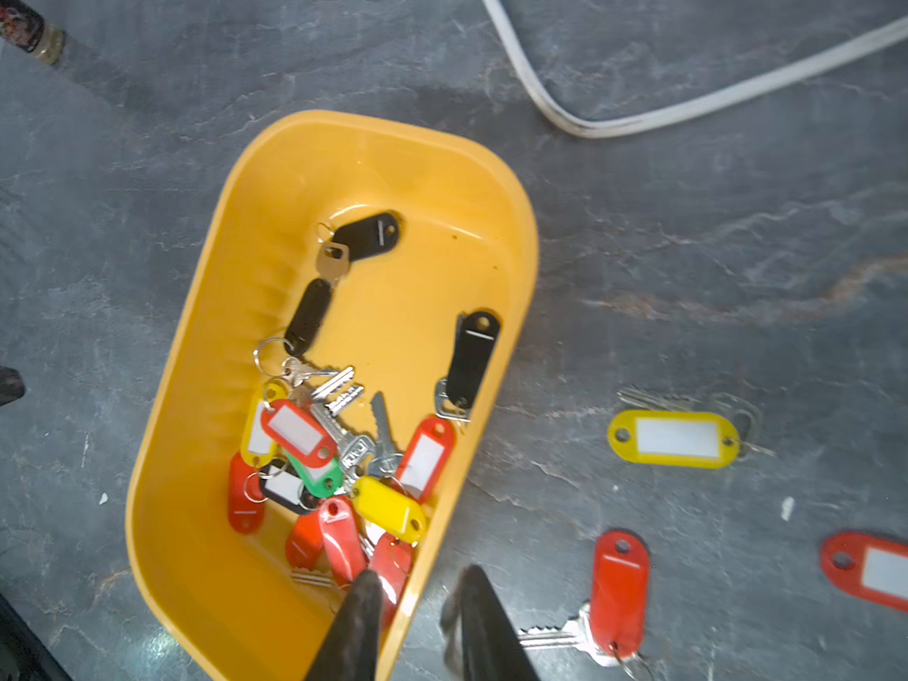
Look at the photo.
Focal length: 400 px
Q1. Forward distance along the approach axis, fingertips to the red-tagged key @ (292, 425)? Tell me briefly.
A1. Approximately 127 mm.

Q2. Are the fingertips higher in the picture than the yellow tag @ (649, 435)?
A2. No.

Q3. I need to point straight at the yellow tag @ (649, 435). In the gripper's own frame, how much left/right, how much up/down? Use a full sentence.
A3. It's 101 mm right and 22 mm down in the gripper's frame.

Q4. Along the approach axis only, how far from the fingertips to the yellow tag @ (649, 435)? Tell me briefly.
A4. Something like 80 mm.

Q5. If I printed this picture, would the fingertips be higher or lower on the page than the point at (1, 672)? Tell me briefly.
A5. The fingertips are higher in the picture.

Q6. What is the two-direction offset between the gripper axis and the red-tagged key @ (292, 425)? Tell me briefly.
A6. It's 77 mm left and 53 mm down.

